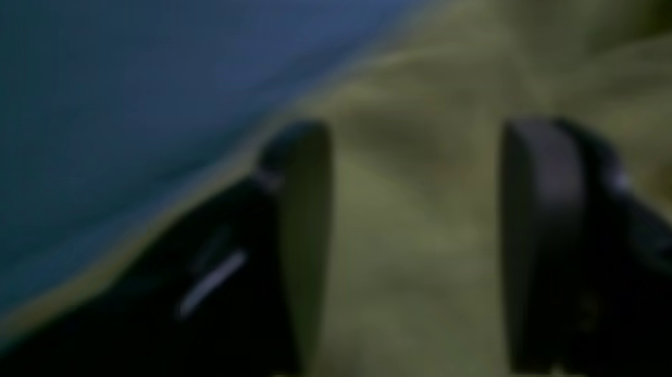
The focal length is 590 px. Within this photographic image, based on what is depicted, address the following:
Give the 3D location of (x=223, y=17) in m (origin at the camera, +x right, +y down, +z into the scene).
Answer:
(-0.037, -0.059, 0.218)

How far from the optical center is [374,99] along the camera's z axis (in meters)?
0.203

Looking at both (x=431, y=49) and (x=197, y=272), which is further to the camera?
(x=431, y=49)

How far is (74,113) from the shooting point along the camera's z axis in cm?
22.2

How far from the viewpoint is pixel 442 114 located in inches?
7.79

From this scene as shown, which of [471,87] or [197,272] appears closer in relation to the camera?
[197,272]

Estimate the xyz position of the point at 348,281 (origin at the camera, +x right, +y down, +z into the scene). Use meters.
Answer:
(0.005, 0.031, 0.196)

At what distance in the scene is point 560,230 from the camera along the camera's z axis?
0.084 metres

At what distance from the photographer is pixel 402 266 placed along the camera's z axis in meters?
0.193

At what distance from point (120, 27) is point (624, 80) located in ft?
0.564

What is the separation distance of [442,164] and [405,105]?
23 millimetres

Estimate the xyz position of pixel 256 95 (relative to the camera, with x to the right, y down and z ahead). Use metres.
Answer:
(-0.026, -0.032, 0.213)

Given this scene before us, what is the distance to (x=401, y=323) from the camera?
19.2 centimetres

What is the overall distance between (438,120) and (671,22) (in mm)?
83

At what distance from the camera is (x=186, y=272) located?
81 millimetres

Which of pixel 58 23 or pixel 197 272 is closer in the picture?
pixel 197 272

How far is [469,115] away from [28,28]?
0.155 m

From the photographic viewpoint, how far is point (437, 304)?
191 mm

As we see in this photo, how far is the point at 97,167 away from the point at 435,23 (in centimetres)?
12.6

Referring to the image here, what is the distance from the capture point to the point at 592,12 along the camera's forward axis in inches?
7.66

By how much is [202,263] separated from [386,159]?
0.405 ft
